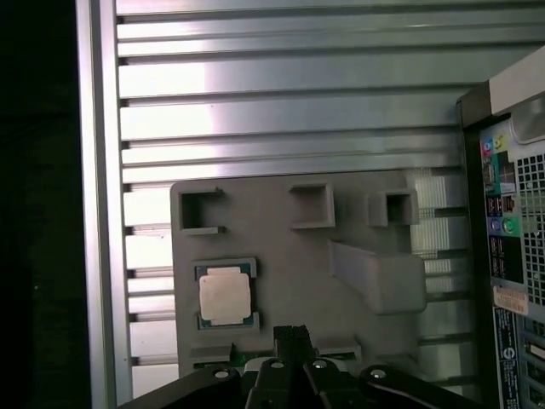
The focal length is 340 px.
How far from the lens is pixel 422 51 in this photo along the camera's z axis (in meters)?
0.323

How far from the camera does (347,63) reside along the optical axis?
1.052 feet

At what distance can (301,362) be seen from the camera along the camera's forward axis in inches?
4.99

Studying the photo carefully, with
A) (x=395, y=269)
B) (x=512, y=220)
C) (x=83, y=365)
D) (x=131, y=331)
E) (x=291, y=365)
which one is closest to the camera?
(x=291, y=365)

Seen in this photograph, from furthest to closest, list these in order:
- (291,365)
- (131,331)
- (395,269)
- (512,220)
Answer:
1. (131,331)
2. (512,220)
3. (395,269)
4. (291,365)

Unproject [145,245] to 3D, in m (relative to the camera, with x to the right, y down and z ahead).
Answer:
(-0.116, 0.035, 0.311)

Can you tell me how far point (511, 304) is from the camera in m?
0.277

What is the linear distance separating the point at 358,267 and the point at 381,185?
130mm

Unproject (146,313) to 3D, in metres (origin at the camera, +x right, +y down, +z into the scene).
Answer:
(-0.115, 0.098, 0.310)

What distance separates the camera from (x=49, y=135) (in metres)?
1.136

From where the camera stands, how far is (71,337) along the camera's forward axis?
1.125 meters

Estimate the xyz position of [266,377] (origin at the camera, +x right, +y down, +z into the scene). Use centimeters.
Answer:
(-0.1, 5.2, 10.4)

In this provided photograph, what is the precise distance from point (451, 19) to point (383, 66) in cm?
8.3

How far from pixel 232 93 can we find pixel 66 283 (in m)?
1.103

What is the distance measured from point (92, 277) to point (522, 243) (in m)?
0.366

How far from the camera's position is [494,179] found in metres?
0.287

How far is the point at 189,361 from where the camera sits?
0.917 ft

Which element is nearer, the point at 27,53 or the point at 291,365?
the point at 291,365

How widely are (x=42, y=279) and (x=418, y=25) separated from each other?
1.288m

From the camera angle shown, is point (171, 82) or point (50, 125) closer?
point (171, 82)

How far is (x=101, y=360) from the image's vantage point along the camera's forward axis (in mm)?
306

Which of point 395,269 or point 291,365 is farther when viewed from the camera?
point 395,269

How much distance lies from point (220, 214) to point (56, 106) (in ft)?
3.698
